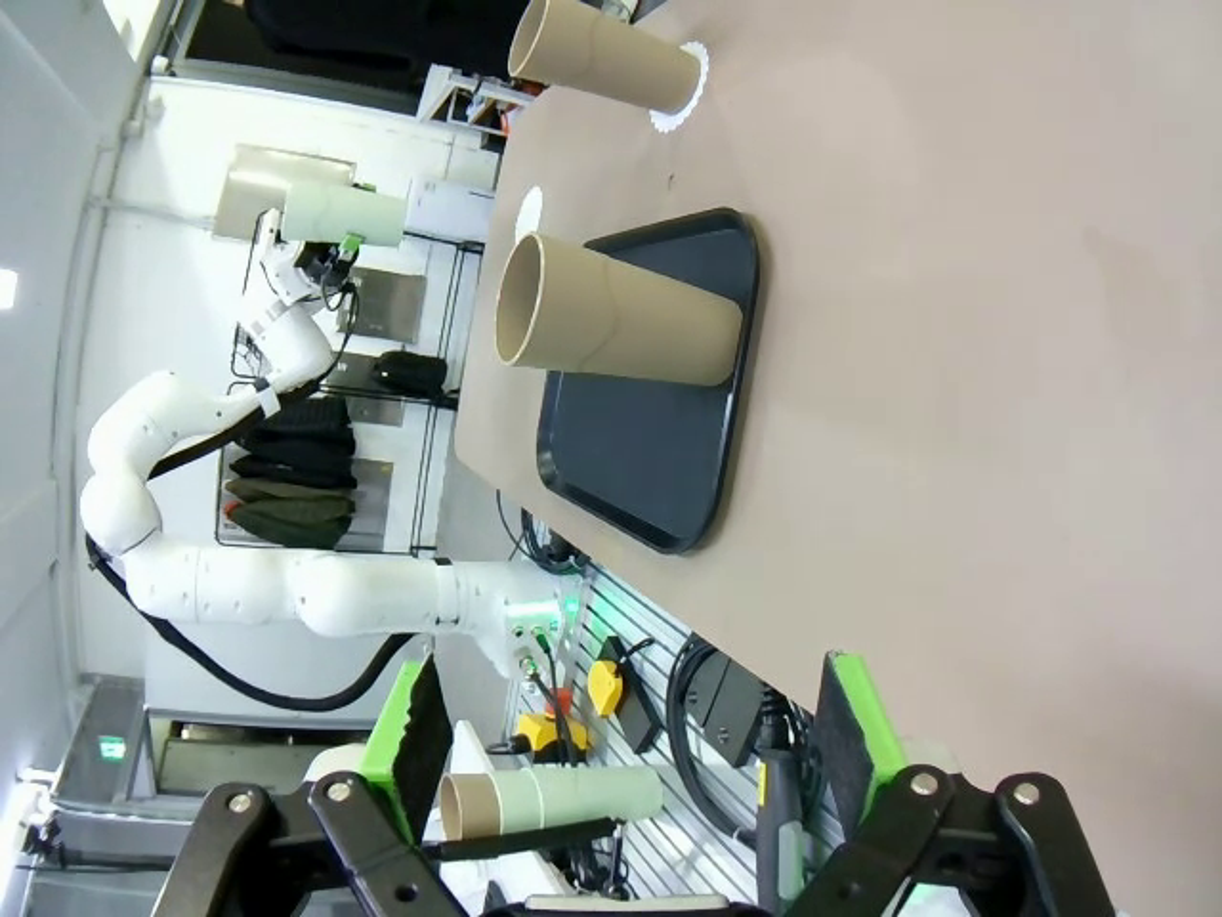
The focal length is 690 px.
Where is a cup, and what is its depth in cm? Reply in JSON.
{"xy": [579, 310], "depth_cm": 40.2}
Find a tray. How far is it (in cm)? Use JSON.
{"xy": [634, 449], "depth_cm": 59.7}
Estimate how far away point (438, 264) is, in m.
4.08
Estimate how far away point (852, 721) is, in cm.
11.0
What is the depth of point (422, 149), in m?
3.88
